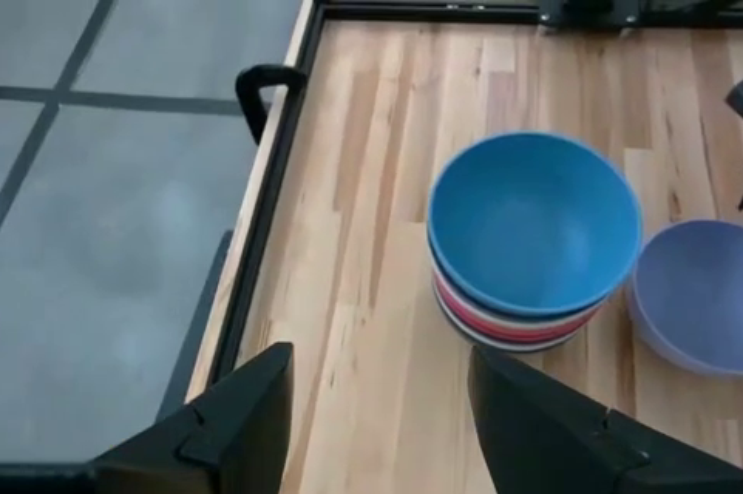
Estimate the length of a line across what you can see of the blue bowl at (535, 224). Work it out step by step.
Physical size ≈ 15.2 cm
Edges: (428, 224), (641, 224)
Size in pixels = 641 − 428 = 213 px
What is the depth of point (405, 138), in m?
0.649
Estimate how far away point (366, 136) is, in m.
0.657
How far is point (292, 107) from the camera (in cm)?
67.8
